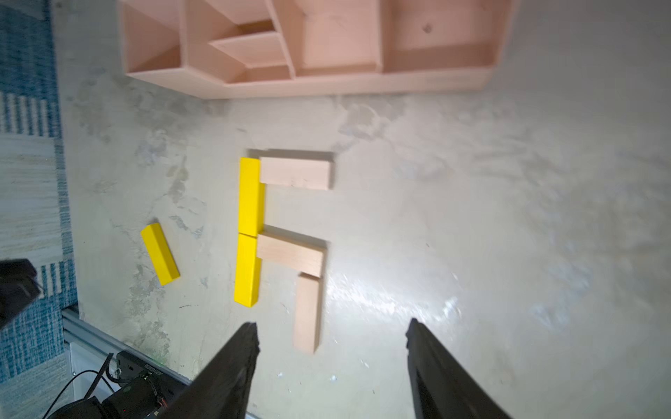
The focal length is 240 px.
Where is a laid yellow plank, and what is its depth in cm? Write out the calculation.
Location: (248, 265)
Edge pixels: (245, 305), (250, 236)
Size in the image = sqrt((250 - 245)**2 + (305 - 236)**2) = 69 px
Real size ~ 9.1 cm
Depth = focal length * real size / size in the image = 240 * 9.1 / 69 = 31.7 cm
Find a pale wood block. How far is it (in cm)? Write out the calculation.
Location: (287, 172)
Edge pixels: (294, 186), (296, 159)
Size in the image = sqrt((296 - 294)**2 + (186 - 159)**2) = 27 px
Real size ~ 2.9 cm
Depth = focal length * real size / size in the image = 240 * 2.9 / 27 = 25.8 cm
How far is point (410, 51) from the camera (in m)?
0.213
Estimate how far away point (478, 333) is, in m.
0.229
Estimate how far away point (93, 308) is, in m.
0.495
